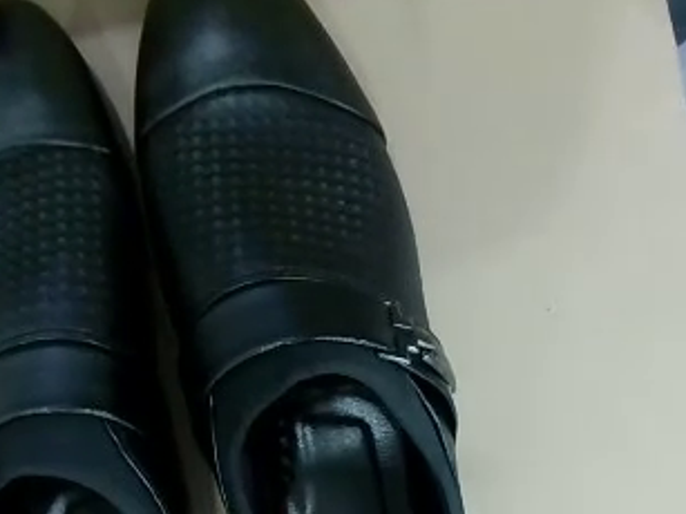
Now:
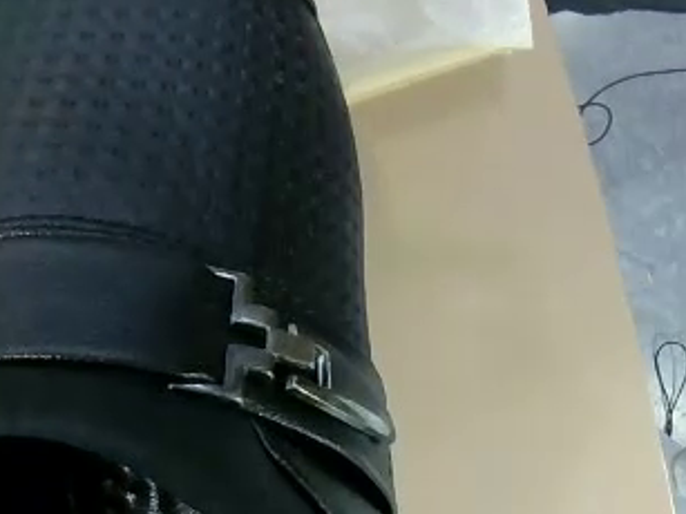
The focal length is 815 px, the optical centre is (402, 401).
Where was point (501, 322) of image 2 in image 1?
[562, 239]
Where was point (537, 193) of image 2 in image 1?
[621, 95]
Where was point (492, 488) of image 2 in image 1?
[520, 461]
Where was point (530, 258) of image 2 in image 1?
[605, 167]
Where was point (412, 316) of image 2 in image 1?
[454, 203]
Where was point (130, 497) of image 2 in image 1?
moved
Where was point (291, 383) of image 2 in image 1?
on the gripper
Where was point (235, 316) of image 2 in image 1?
on the gripper
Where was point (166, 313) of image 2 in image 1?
on the gripper
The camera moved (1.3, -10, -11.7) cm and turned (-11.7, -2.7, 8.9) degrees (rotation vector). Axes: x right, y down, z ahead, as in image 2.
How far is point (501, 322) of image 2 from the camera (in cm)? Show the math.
Match in image 1: (562, 239)
Lens distortion: small
Without the rotation = (562, 239) rotated by (11.7, 2.7, -8.9) degrees = (572, 25)
Shift in y = 25 - 322 = -297 px
Pixels from centre = 25 - 401 = -376 px
Depth = (focal length * move down - pixels from centre * move ahead) / shift = (815 * (-10) - (-376) * (-11.7)) / (-297) = (-8150 - 4399.2) / (-297) = -12549.2 / (-297) = 42.3 cm
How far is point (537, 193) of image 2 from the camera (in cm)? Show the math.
Match in image 1: (621, 95)
Lens distortion: too large to triangulate
Estimated depth: about 39.7 cm
